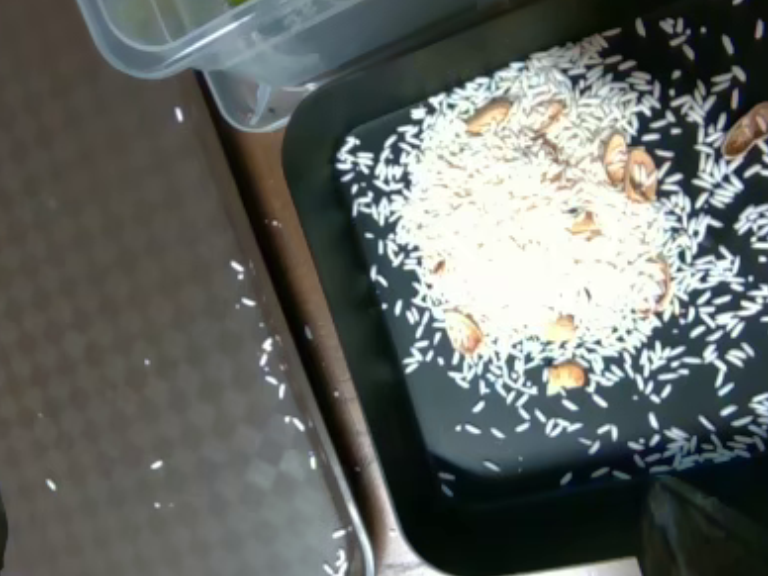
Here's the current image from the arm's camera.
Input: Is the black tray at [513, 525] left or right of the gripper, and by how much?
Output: 80 mm to the right
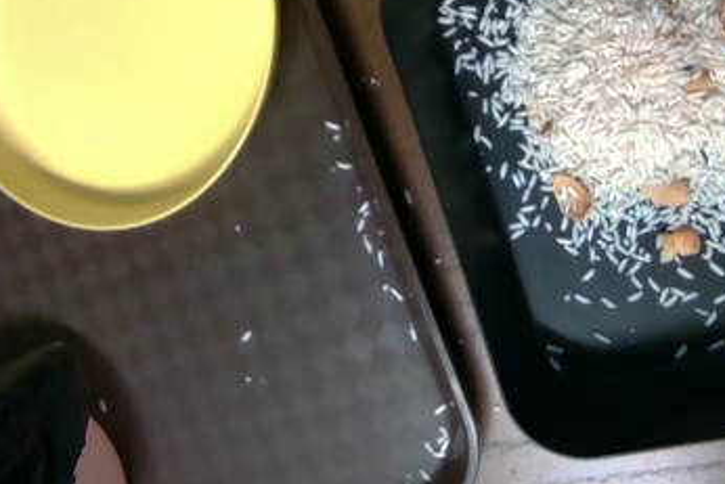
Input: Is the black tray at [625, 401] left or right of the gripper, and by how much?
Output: 80 mm to the right
